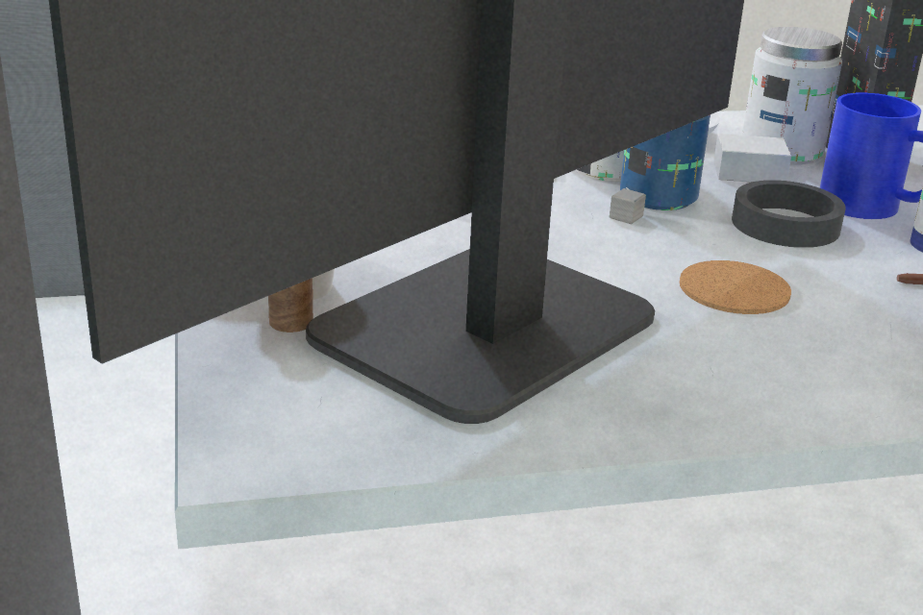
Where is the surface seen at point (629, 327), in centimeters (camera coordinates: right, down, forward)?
(12.0, 1.4, 83.5)

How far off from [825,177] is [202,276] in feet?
2.168

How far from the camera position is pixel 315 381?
771 mm

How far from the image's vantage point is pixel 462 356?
0.788m

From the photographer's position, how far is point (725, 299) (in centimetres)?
89.4

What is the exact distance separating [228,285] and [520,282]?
23.8cm

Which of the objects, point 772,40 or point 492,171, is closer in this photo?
point 492,171

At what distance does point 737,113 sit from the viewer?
1311 mm

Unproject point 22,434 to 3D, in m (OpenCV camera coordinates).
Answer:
(-0.423, 0.123, 1.127)

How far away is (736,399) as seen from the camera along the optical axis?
774 millimetres

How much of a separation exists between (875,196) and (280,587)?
0.973 metres

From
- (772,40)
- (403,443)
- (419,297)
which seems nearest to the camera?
(403,443)

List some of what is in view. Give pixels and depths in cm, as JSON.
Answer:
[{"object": "jar", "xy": [794, 89], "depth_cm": 113.1}, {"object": "coaster", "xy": [735, 286], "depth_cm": 91.4}]

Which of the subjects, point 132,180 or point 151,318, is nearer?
point 132,180

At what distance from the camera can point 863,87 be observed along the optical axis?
3.713 ft

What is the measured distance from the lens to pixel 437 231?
99.4 centimetres

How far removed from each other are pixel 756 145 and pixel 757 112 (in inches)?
2.04

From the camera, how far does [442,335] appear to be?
0.813 meters
